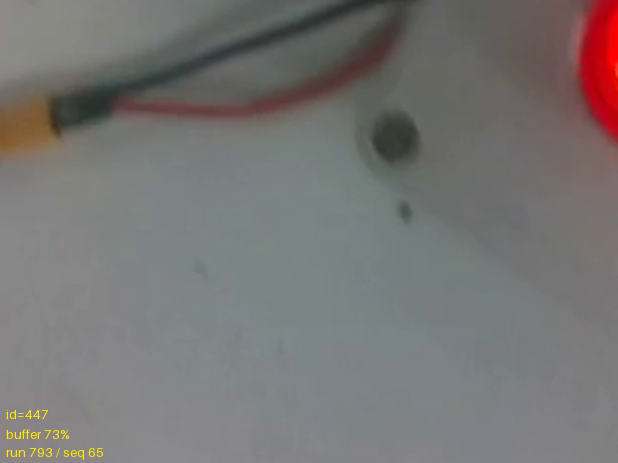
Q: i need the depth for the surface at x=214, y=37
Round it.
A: Approx. 26cm.
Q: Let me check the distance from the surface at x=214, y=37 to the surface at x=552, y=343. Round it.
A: Approx. 10cm.
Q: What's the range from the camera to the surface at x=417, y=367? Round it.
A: Approx. 26cm.
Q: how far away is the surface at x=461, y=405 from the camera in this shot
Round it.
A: Approx. 26cm.
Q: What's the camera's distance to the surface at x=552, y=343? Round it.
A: Approx. 25cm.
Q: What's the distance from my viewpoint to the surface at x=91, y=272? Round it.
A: Approx. 27cm.
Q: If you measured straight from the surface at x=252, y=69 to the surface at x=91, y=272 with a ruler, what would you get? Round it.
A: Approx. 6cm.
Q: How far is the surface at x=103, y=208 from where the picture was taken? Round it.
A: Approx. 27cm.
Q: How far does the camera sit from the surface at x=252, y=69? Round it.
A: Approx. 26cm.
